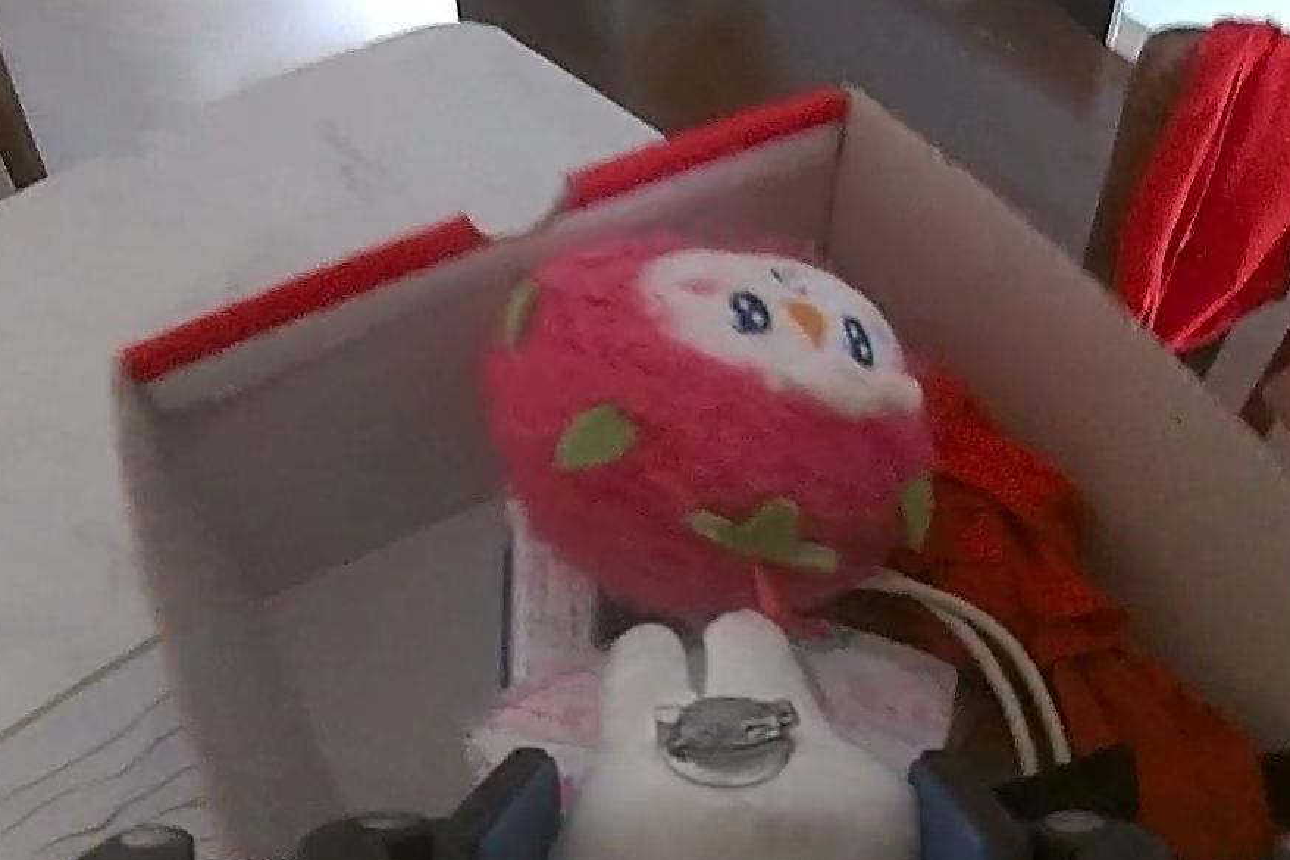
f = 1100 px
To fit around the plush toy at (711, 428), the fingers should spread eighty-eight millimetres.
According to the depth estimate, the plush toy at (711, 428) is one hundred ninety-six millimetres from the camera.
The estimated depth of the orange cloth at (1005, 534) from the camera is two hundred forty-three millimetres.
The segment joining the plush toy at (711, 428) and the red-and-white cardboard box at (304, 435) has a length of one hundred twenty-seven millimetres.
